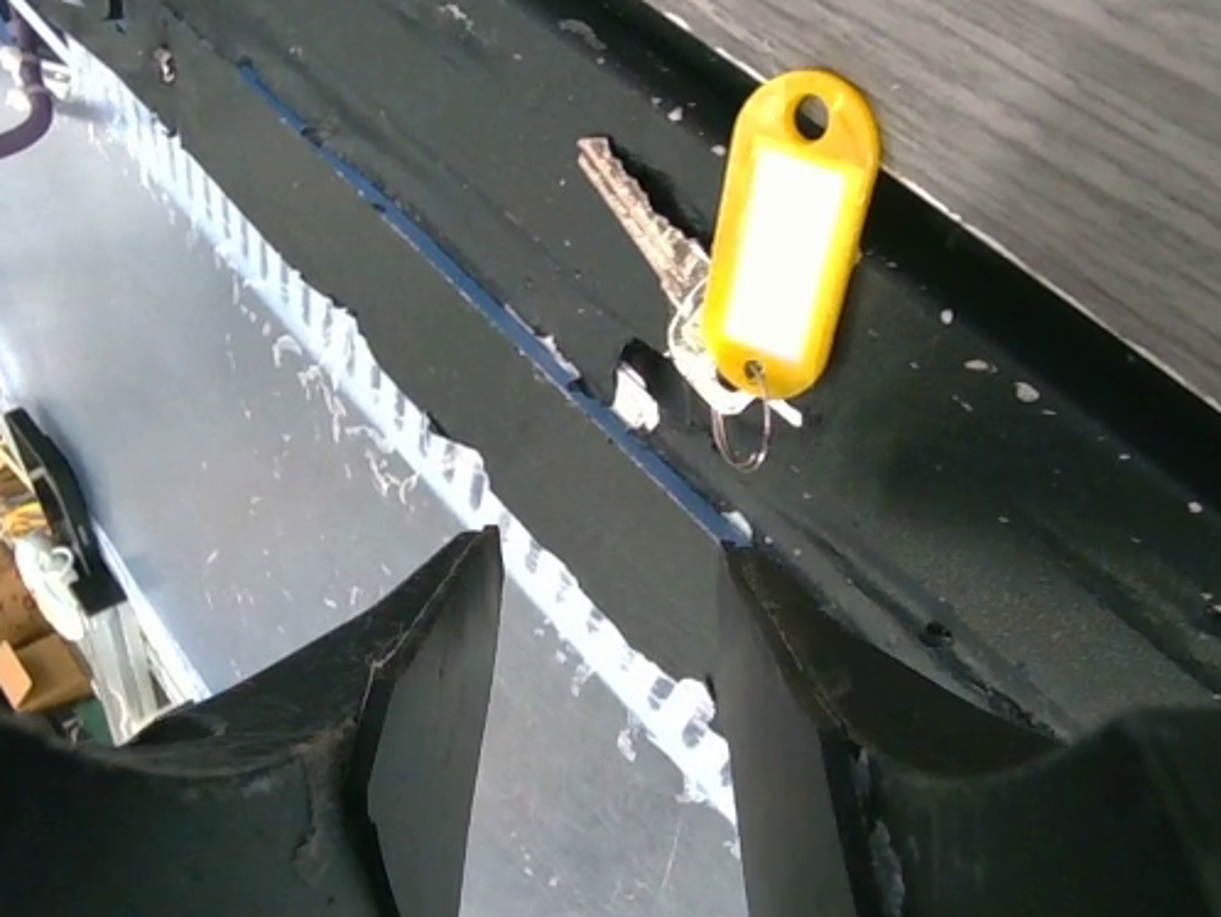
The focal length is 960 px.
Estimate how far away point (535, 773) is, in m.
0.270
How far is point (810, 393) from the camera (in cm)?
14.9
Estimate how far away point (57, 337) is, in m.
0.488
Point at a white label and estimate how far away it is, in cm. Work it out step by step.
Location: (795, 197)
Edge pixels: (757, 348), (804, 160)
Size in the image = √((804 - 757)² + (348 - 160)²) = 194 px
Actual size ≈ 2.9 cm
Depth = focal length × actual size / size in the image = 960 × 2.9 / 194 = 14.4 cm
